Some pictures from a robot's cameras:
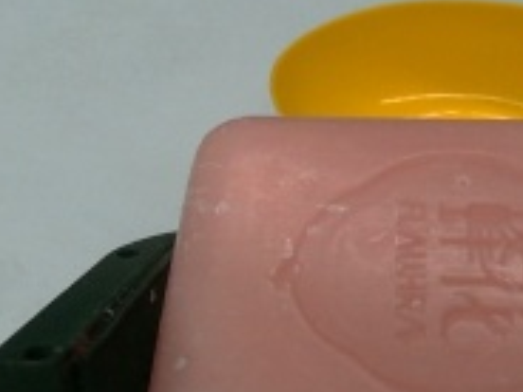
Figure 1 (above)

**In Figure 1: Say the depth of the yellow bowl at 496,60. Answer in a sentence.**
The camera's distance to the yellow bowl at 496,60 comes out to 194 mm.

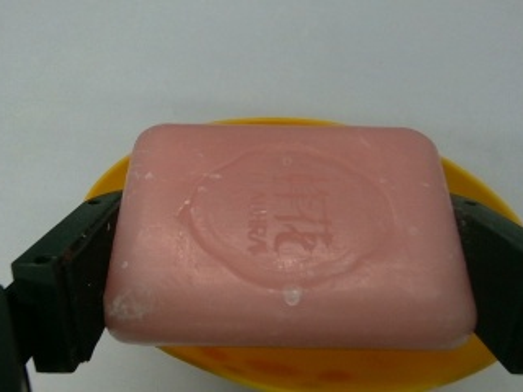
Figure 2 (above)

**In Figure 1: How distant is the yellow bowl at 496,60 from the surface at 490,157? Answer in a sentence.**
Measured in 3D, the distance from the surface at 490,157 to the yellow bowl at 496,60 is 129 mm.

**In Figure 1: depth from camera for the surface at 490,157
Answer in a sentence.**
Seen from the camera, the surface at 490,157 lies at a depth of 79 mm.

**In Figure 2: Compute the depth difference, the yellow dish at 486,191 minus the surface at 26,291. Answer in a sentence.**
From the viewpoint, the yellow dish at 486,191 is farther than the surface at 26,291 by approximately 26 mm.

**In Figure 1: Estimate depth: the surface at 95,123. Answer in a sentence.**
The surface at 95,123 lies at roughly 283 mm from the camera.

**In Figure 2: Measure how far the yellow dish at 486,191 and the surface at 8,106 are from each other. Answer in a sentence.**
In the real scene, the yellow dish at 486,191 and the surface at 8,106 are separated by 232 mm, point to point.

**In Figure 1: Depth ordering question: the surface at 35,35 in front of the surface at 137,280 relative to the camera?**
no

